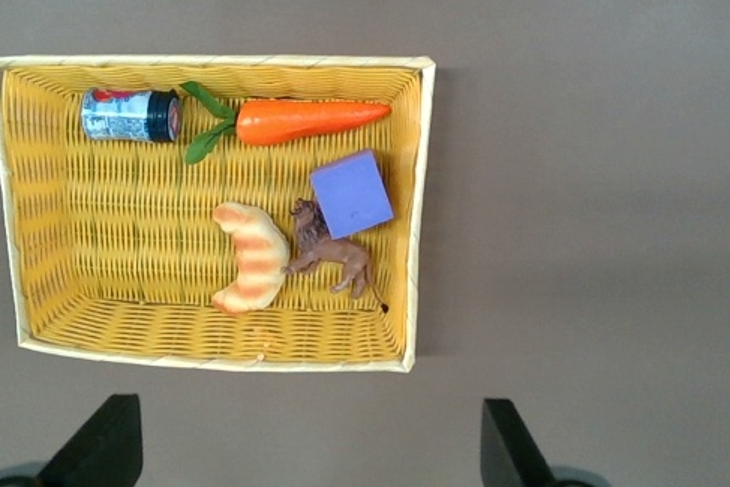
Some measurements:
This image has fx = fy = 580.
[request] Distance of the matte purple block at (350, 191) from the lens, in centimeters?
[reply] 51.7 cm
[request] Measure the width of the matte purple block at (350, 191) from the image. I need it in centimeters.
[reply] 5.9 cm
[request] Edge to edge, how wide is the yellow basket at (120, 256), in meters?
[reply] 0.386 m
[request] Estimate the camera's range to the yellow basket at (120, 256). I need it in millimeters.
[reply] 602 mm
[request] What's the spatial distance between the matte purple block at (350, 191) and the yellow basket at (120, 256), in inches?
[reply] 10.3 in
